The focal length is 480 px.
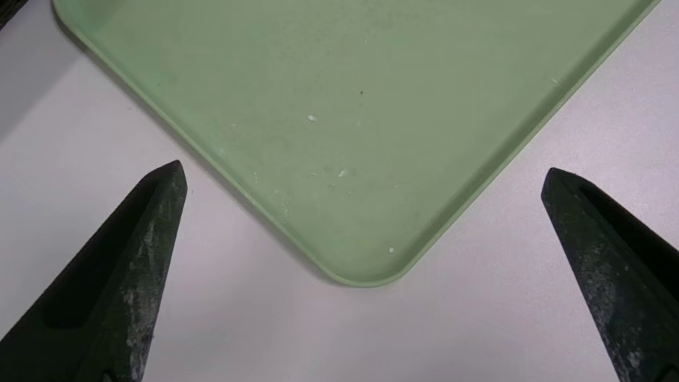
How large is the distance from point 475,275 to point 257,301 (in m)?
0.12

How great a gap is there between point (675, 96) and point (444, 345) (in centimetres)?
19.3

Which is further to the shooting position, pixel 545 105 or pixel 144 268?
pixel 545 105

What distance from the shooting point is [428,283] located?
0.27 metres

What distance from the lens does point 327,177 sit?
0.27 m

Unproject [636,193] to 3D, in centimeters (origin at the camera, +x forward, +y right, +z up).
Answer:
(27.4, 16.7, -0.2)

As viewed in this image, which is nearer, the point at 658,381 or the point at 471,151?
the point at 658,381

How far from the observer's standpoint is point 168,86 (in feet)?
0.91

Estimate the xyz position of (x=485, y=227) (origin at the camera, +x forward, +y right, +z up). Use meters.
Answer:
(0.273, 0.082, -0.021)

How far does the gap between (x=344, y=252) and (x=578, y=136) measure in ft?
0.49

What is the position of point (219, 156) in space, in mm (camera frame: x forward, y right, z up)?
(275, -69, 20)

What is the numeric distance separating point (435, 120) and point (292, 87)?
0.08 m

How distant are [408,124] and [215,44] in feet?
0.40

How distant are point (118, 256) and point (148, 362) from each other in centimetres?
21.7

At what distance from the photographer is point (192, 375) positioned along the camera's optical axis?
0.27 m

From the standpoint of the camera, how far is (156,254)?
10.0 centimetres

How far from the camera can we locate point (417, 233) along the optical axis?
272 millimetres

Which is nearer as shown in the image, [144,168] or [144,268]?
[144,268]

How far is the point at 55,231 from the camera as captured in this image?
277mm

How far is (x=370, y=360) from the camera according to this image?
0.27 meters

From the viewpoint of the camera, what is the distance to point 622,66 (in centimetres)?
27.8
